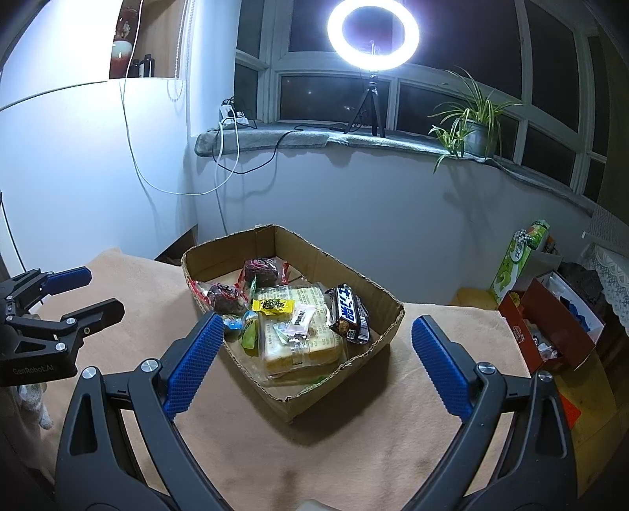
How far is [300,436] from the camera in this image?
0.568 feet

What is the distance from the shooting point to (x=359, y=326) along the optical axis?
0.215 m

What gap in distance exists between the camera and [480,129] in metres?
0.473

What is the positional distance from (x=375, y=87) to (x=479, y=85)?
0.992 m

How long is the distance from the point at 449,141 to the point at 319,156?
1.145ft

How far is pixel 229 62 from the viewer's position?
0.719 m

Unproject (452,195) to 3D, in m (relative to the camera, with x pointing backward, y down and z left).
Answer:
(-0.610, -0.152, -0.394)

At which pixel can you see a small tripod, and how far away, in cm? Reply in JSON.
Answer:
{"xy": [375, 106], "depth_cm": 59.0}

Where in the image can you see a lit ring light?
(372, 34)

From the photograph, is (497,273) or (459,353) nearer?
(459,353)

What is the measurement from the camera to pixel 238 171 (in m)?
0.694

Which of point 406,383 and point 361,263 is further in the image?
point 361,263

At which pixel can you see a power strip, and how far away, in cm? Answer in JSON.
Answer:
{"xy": [228, 115], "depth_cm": 77.4}

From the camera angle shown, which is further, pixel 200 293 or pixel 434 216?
pixel 434 216

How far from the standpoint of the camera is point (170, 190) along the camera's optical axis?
638 millimetres

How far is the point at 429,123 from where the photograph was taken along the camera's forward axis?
114.9 cm

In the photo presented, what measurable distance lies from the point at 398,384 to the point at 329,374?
79mm

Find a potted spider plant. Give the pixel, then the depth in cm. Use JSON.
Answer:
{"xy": [474, 124], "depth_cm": 47.6}

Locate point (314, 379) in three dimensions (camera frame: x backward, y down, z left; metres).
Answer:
(-0.222, 0.134, 0.001)

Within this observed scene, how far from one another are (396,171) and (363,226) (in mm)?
191

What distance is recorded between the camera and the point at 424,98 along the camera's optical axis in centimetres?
107.7
